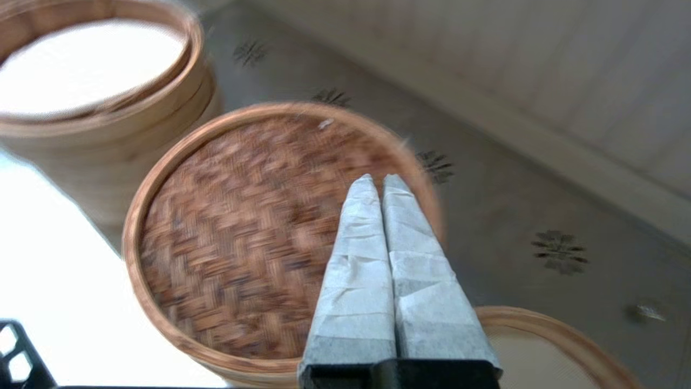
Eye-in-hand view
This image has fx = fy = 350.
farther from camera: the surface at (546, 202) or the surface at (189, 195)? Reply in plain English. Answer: Of the surface at (546, 202) and the surface at (189, 195), the one with the larger depth is the surface at (546, 202).
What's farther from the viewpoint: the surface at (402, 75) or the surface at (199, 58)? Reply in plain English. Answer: In this photo, of the surface at (402, 75) and the surface at (199, 58), the more distant one is the surface at (402, 75).
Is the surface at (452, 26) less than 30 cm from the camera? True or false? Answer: false
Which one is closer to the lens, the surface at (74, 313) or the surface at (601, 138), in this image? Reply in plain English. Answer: The surface at (74, 313) and the surface at (601, 138) differ in depth, and the closer of them is the surface at (74, 313).
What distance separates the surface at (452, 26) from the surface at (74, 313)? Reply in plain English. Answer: In the real scene, the surface at (452, 26) and the surface at (74, 313) are separated by 77.9 cm, point to point.
